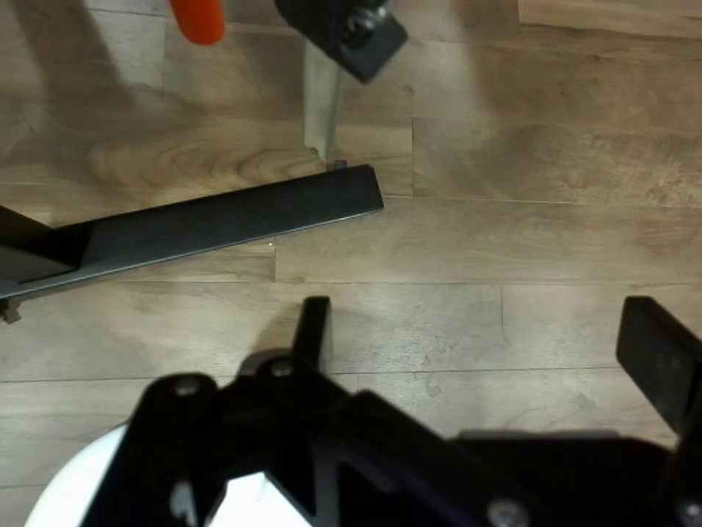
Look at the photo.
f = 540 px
(1) Okay, the spot at x=503, y=474 versus the spot at x=23, y=383: which one's closer to the camera?
Solution: The spot at x=503, y=474.
(2) The spot at x=186, y=203 is how far from the floor at x=640, y=241?
Solution: 0.805 m.
(3) quick q: the spot at x=188, y=118 under 1.5 m from the cam? Answer yes or no.
Solution: Yes.
(4) I need the actual distance from the spot at x=519, y=359 to the spot at x=503, y=474, not the on-screen one.
Solution: 0.895 m.
(5) Estimate the distance between the camera and the floor at x=640, y=241.
Solution: 0.982 m.
(6) Depth reading at the spot at x=654, y=399?
Solution: 0.137 m.
(7) Please give distance of the spot at x=23, y=383 from the spot at x=188, y=118.
Solution: 0.485 m.
